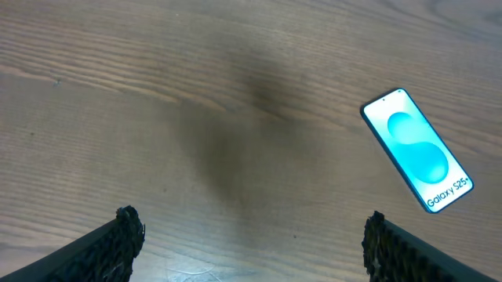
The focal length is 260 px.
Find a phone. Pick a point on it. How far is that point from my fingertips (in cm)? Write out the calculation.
Where the fingertips would meet: at (250, 231), depth: about 9.5 cm
Phone: at (438, 180), depth: about 31.8 cm
Ahead = object depth - fingertip depth = 31.8 - 9.5 = 22.3 cm
Right of the fingertips: about 23.4 cm
Down from the fingertips: about 1.6 cm
Total distance = sqrt(ahead^2 + right^2 + down^2) = sqrt(22.3^2 + 23.4^2 + 1.6^2) = 32.4 cm
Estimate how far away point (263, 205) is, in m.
0.300
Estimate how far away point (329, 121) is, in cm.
33.9
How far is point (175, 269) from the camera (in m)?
0.272
